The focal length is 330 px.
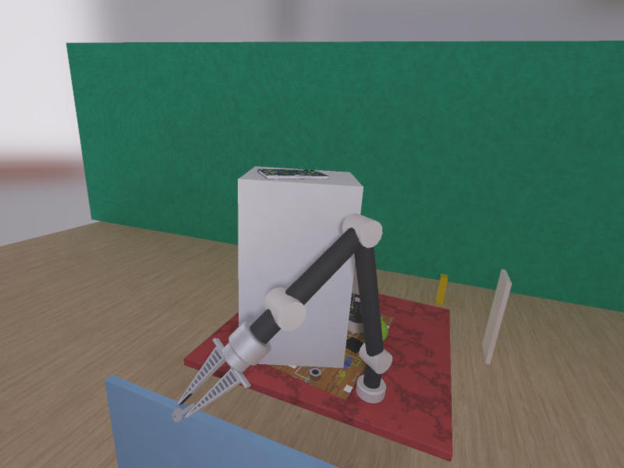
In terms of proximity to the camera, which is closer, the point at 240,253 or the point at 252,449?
the point at 252,449

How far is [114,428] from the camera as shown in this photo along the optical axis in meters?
0.801

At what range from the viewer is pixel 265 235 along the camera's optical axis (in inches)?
34.29

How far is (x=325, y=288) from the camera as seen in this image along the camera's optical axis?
36.21 inches

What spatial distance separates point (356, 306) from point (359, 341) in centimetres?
11.6

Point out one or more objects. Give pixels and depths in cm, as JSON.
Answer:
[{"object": "book", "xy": [292, 174], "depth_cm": 89.7}, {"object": "tile", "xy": [353, 345], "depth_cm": 110.5}]

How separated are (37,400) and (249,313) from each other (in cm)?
191.4

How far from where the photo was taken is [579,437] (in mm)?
1948

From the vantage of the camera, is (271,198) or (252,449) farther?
(271,198)

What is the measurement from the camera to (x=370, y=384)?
2.893ft

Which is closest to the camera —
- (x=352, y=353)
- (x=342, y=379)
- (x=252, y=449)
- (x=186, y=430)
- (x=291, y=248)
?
(x=252, y=449)

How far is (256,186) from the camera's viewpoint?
0.831 m

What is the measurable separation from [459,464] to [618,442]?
1.028m

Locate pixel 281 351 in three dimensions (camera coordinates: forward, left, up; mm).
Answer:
(981, 88, -345)

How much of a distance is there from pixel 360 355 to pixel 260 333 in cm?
37.9

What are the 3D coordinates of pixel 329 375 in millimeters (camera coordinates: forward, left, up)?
(967, -51, -410)

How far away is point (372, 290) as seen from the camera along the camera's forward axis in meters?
0.763

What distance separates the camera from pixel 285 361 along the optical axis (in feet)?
3.255
